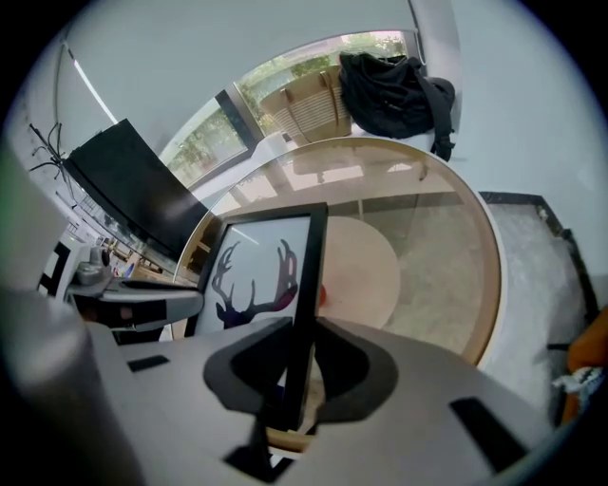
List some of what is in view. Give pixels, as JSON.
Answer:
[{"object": "dark bag", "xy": [393, 91]}]

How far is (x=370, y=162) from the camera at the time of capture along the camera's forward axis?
323 millimetres

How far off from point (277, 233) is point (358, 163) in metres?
0.343

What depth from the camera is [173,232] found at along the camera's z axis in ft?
1.919

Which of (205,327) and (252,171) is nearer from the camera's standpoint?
(205,327)

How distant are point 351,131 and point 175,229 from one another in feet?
3.113

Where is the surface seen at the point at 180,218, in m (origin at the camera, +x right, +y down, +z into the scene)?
(-0.663, -0.141, 0.624)

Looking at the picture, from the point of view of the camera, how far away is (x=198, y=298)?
0.130 m

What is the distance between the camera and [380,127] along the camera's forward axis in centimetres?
36.2

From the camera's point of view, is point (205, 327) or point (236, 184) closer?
point (205, 327)

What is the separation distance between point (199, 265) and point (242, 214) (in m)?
0.284

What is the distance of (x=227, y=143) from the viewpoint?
91.0cm

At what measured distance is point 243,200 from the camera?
42.8 centimetres

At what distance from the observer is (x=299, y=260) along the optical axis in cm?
12.7

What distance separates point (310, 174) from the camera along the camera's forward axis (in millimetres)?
411

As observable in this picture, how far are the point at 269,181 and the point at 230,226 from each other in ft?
1.050

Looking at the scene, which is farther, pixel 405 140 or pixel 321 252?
pixel 405 140

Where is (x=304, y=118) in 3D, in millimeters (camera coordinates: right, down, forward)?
(-2, -457, 418)
